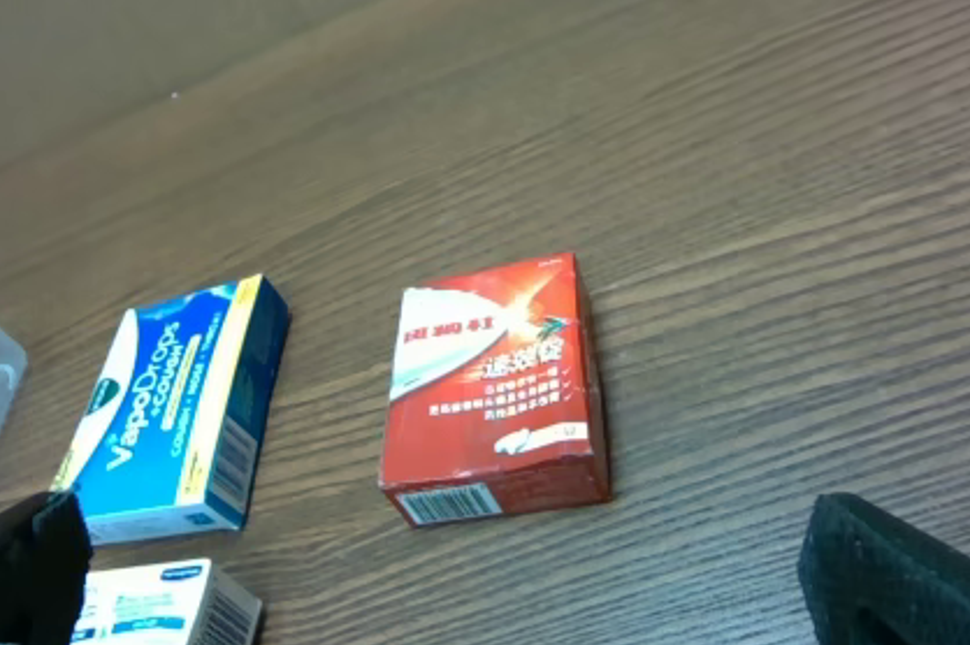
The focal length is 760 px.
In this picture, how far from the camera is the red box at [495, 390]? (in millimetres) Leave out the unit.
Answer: 256
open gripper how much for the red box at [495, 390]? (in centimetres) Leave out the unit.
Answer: 7.3
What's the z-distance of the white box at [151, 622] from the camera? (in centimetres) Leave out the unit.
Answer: 23.2
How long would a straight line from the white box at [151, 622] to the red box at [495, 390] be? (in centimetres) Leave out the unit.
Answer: 13.0
